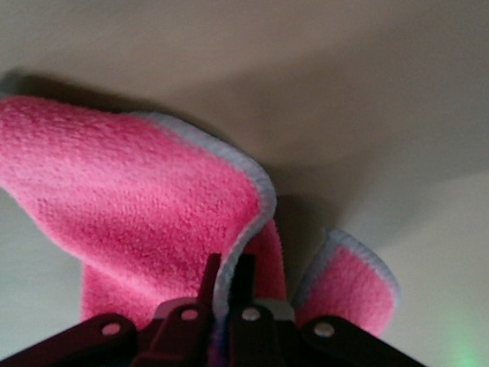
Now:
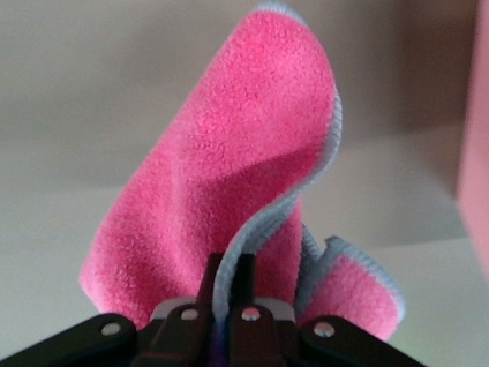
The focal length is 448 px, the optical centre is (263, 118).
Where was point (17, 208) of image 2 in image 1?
[28, 290]
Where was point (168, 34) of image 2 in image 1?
out of view
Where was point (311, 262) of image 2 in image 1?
moved
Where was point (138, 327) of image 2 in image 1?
on the gripper
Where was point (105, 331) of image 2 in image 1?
on the gripper
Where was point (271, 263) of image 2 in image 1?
moved
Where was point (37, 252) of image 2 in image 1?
hidden
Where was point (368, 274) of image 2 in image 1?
moved
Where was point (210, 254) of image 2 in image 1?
moved
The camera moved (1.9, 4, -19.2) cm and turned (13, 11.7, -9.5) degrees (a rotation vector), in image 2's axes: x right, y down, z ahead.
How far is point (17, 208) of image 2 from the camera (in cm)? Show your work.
In image 1: (28, 290)
Lens distortion: small
With the camera's turn undone = (28, 290) rotated by (-13, -11.7, 9.5) degrees = (-192, 397)
Shift in x = -192 - 17 = -209 px
Pixels from centre = -192 - 263 = -455 px
Depth = (focal length × move right - pixels from centre × move ahead) / shift = (448 × 1.9 - (-455) × (-19.2)) / (-209) = (851.2 - 8736) / (-209) = -7884.8 / (-209) = 37.7 cm
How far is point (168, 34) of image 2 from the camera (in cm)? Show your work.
In image 1: out of view, so can't triangulate
Estimated depth ≈ 29.6 cm
